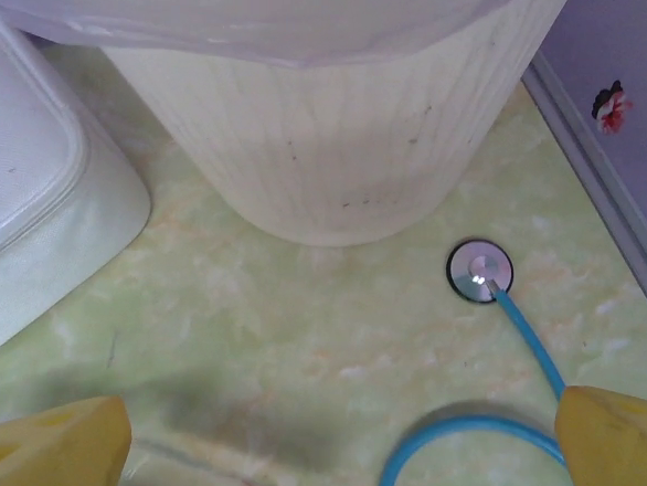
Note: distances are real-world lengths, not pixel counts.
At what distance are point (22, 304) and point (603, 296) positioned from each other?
392mm

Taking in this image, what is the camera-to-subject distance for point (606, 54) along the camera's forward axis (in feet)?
1.138

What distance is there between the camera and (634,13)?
31.4cm

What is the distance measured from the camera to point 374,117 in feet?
0.524

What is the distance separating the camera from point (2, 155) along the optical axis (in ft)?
0.828

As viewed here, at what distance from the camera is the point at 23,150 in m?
0.252

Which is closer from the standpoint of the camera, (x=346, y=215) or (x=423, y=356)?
(x=346, y=215)

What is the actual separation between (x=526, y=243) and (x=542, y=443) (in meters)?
0.132

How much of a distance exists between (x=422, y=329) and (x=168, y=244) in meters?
0.196

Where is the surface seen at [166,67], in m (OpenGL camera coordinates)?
(-0.052, 0.058, -0.144)

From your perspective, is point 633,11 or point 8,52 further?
point 633,11

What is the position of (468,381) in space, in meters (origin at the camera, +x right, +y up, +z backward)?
(0.094, -0.090, -0.275)

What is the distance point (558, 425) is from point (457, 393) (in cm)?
19.2

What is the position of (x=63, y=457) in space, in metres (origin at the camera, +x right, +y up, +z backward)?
(-0.045, -0.037, -0.075)

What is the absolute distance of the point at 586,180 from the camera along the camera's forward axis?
0.327 metres

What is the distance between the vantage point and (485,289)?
0.955ft

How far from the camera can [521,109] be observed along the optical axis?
1.132ft

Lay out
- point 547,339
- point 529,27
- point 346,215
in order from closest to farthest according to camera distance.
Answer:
point 529,27
point 346,215
point 547,339

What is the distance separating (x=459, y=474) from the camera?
0.841 feet

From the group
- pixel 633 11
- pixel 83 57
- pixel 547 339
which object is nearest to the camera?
pixel 547 339

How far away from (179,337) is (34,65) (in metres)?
0.201

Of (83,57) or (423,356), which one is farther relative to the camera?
(83,57)

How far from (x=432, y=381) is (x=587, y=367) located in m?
0.101
